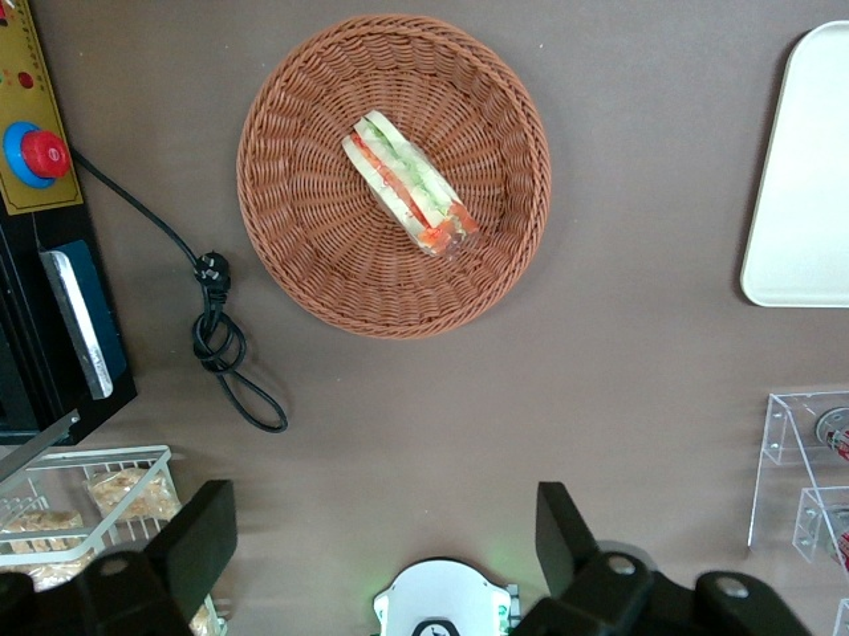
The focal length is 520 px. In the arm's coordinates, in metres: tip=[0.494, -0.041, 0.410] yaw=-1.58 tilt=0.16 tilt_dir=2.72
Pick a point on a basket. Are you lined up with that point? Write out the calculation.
Basket: pixel (332, 248)
Going straight down, the gripper lands at: (438, 259)
Error right in the picture ≈ -0.111 m
Error up in the picture ≈ 0.010 m
Picture right, in the arm's axes = (cos(yaw), sin(yaw)) = (cos(-1.58), sin(-1.58)) = (-0.009, -1.000)
Picture up, in the arm's axes = (-sin(yaw), cos(yaw)) = (1.000, -0.009)
Move = error right × picture right + error up × picture up = -0.111 × (-0.009, -1.000) + 0.010 × (1.000, -0.009) = (0.011, 0.111) m
Goal = tip + move = (0.494, -0.041) + (0.011, 0.111) = (0.505, 0.070) m
Distance to move = √(0.011² + 0.111²) = 0.112 m
Lined up (within 0.02 m)? 0.112 ≥ 0.02, so no
